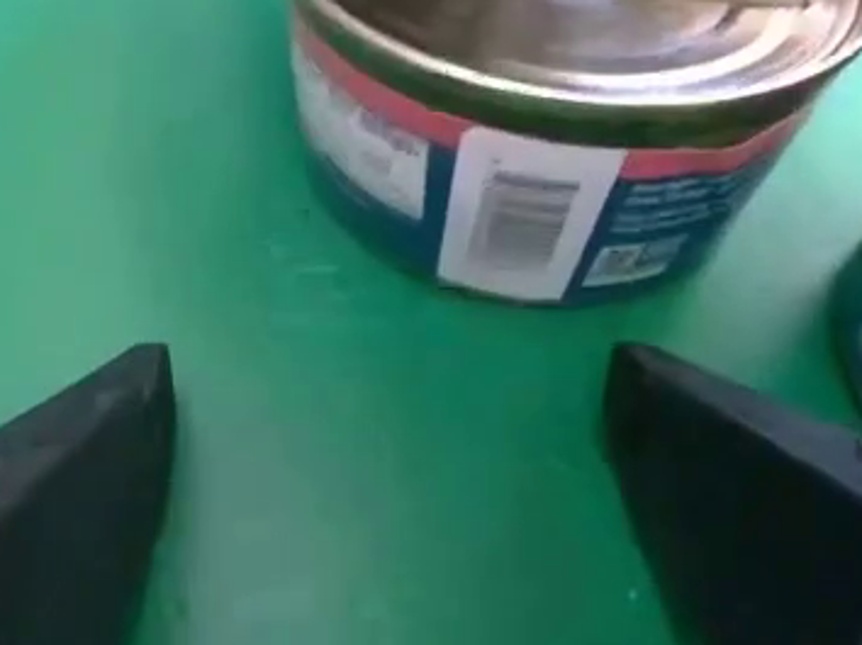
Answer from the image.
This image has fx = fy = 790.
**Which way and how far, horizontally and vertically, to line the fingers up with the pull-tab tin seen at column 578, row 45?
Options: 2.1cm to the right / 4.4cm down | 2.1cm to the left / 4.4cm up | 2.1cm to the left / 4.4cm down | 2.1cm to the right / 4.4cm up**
2.1cm to the right / 4.4cm up

